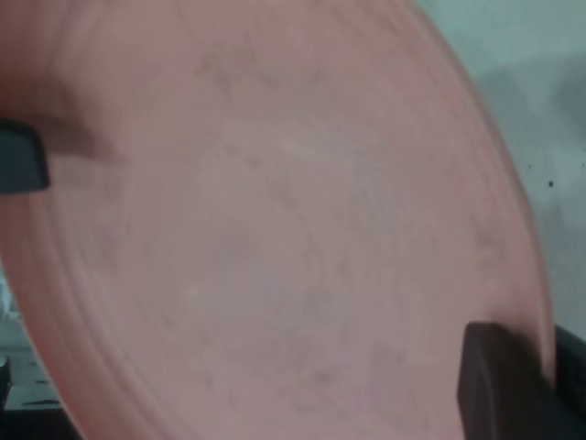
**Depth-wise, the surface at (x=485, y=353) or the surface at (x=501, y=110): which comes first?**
The surface at (x=485, y=353).

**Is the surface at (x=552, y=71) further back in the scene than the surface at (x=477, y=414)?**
Yes.

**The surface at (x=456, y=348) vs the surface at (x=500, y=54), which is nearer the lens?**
The surface at (x=456, y=348).

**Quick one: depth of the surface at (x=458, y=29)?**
Roughly 9.9 in.

